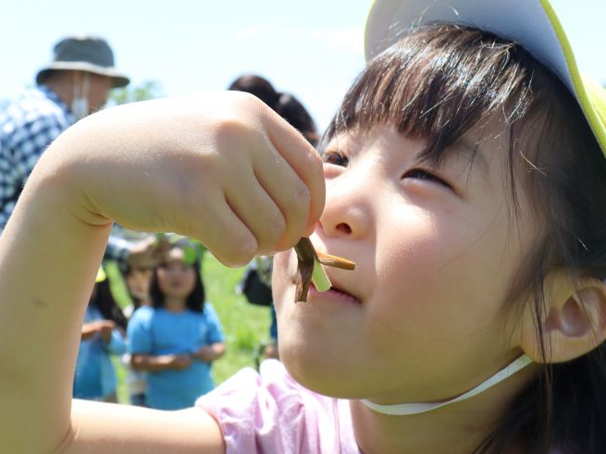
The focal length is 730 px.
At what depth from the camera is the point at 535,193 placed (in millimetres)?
1251

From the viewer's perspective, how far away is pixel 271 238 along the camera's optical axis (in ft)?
3.15

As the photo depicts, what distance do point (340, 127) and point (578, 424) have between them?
75 centimetres

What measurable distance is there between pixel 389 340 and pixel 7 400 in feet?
1.96

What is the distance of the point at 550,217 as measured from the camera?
4.20 feet

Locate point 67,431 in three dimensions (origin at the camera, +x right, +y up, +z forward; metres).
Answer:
(-0.40, -0.35, 1.26)

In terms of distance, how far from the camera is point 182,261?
451 cm

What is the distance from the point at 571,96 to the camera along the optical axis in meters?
1.35

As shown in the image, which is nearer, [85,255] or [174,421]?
[85,255]

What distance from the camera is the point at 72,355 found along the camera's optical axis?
1.18 metres

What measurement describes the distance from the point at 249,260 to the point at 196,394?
3.50 meters

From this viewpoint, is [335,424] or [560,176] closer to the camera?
[560,176]

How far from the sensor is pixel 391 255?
110 cm

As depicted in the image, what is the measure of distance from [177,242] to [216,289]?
724 centimetres

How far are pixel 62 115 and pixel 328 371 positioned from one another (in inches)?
92.1

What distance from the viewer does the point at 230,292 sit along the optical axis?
1103cm

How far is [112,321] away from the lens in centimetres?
483

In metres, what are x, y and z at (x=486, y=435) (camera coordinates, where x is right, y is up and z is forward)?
(0.36, -0.41, 1.40)

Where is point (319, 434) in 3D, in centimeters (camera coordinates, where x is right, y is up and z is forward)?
(4, -44, 155)

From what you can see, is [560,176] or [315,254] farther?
[560,176]

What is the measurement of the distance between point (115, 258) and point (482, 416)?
2.67m

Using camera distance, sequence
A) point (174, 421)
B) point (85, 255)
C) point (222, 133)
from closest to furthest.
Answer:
point (222, 133), point (85, 255), point (174, 421)

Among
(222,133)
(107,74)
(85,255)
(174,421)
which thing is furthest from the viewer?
(107,74)
